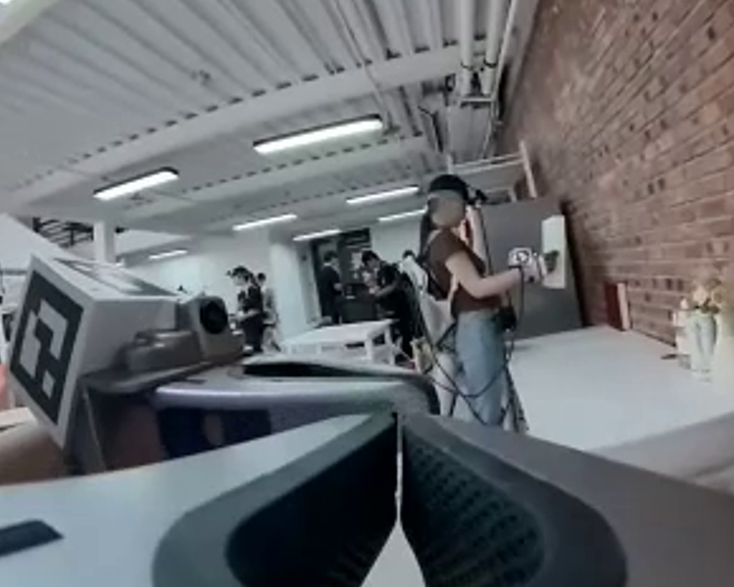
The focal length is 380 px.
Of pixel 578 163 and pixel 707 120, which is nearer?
pixel 707 120

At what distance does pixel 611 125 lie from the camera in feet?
4.278

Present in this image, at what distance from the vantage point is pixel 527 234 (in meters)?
2.164

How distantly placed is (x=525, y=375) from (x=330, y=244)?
107.38 inches

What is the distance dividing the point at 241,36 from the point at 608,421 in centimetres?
281.2

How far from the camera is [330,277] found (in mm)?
3874

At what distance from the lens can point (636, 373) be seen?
1216mm

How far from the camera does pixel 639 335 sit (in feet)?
4.715

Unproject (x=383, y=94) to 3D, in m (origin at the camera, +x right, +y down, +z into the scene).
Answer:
(0.116, -1.615, 2.851)

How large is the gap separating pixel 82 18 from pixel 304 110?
1.771 metres

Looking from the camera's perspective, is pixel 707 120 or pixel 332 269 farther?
pixel 332 269

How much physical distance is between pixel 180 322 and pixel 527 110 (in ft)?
9.806

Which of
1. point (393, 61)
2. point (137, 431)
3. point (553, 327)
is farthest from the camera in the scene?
point (393, 61)

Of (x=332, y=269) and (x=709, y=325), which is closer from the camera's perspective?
(x=709, y=325)

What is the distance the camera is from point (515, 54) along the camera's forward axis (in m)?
1.988

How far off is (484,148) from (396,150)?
0.911m

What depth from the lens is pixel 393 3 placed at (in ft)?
6.456

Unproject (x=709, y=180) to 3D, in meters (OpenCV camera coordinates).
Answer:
(0.938, -0.280, 0.783)

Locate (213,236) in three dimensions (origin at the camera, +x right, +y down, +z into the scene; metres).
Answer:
(-1.734, -0.610, 4.170)

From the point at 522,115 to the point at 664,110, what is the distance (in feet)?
6.596

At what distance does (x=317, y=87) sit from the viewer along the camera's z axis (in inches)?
111.83

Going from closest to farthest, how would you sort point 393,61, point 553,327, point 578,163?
point 578,163, point 553,327, point 393,61

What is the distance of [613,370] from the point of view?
133.0 cm
